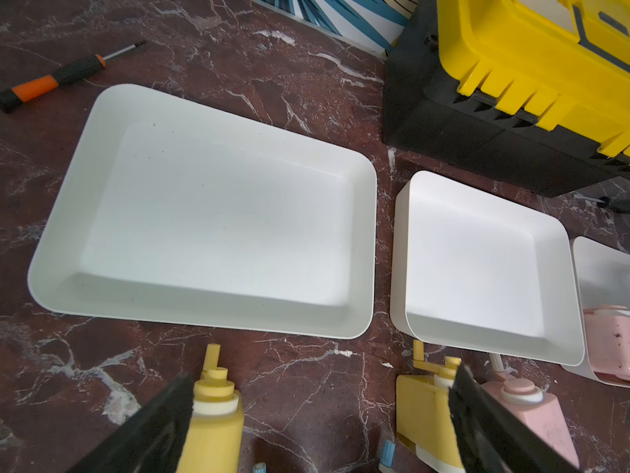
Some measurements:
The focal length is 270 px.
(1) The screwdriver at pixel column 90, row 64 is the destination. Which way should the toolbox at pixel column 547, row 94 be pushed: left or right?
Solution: Left.
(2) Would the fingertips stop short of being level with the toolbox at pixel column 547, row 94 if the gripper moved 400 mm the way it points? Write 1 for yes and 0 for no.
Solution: 0
